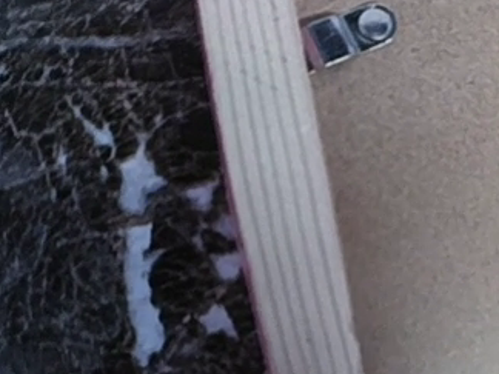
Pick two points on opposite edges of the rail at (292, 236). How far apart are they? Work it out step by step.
True size ≈ 1.5 cm
Edges: (242, 246), (336, 228)
Size in the image = √((336 - 242)² + (246 - 228)²) = 96 px
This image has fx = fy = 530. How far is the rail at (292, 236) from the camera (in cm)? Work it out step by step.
Depth = focal length × true size / size in the image = 530 × 1.5 / 96 = 8.3 cm
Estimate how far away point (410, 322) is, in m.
0.096
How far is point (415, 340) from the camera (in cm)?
9.6
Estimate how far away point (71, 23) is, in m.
0.085
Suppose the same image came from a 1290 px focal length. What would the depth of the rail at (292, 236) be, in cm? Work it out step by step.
Depth = focal length × true size / size in the image = 1290 × 1.5 / 96 = 20.2 cm
